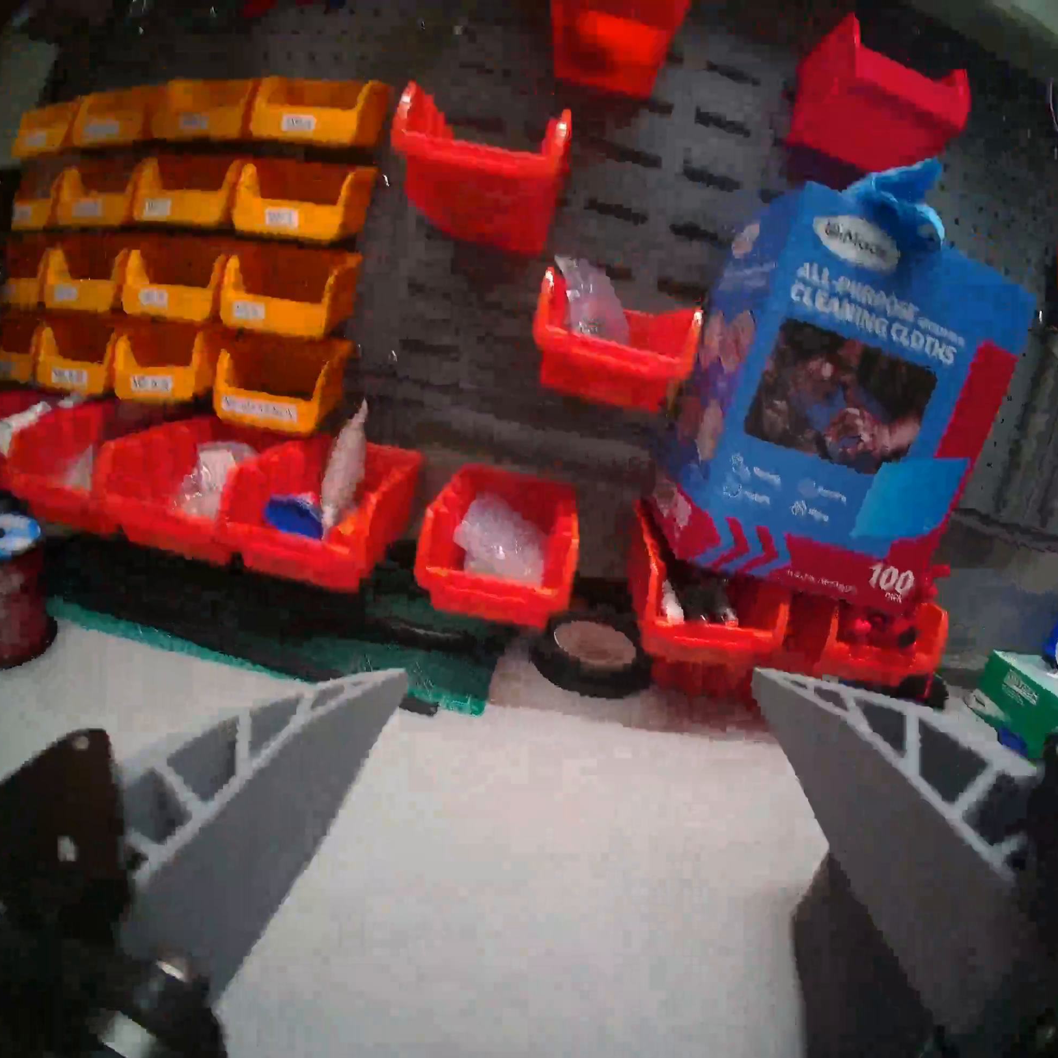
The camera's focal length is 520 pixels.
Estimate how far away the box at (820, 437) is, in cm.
32.0
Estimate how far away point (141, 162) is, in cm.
36.5
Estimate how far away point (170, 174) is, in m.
0.39
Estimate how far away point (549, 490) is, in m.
0.50
